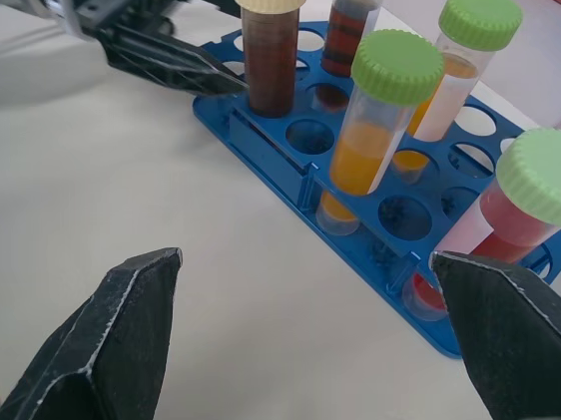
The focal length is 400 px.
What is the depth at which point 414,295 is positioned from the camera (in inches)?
8.21

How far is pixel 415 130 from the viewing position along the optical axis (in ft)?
0.761

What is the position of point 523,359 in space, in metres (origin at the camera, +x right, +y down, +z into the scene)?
(0.043, 0.026, 0.068)

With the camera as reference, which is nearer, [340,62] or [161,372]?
[161,372]

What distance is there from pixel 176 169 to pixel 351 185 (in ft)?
0.397

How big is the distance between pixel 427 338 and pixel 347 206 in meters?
0.087

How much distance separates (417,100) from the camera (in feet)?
0.512

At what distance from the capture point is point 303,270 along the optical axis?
23.4 cm

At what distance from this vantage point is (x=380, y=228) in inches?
7.80

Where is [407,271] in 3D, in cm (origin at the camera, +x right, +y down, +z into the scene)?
(6.6, 3.2, 20.5)

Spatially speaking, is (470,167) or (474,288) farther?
(470,167)

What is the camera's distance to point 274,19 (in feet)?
0.614

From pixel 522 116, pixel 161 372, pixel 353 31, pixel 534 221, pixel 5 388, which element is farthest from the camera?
pixel 522 116

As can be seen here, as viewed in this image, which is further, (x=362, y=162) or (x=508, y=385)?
(x=362, y=162)

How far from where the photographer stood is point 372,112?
0.166 meters

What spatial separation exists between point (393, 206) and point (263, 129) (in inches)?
3.39

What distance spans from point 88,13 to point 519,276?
0.224m

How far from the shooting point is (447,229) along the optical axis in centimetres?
20.2

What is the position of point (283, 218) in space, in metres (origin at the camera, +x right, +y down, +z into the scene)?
(0.002, 0.006, 0.251)

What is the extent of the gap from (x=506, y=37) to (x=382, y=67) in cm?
7.5

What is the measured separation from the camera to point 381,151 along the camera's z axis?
183 mm

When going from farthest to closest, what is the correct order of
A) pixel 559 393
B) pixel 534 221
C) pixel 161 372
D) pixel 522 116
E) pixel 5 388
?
pixel 522 116 → pixel 5 388 → pixel 534 221 → pixel 161 372 → pixel 559 393

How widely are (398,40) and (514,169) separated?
0.069 metres
